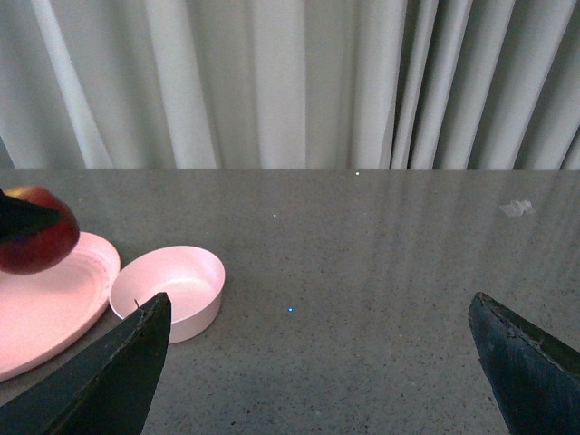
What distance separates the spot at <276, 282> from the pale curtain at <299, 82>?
Approx. 14.1 inches

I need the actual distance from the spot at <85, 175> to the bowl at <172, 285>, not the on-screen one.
Approx. 16.1 inches

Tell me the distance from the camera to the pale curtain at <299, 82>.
Approx. 24.1 inches

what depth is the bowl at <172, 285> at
Approx. 17.0 inches

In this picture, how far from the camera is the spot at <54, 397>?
Approx. 2.5 inches

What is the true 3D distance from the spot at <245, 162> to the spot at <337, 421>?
Approx. 21.3 inches

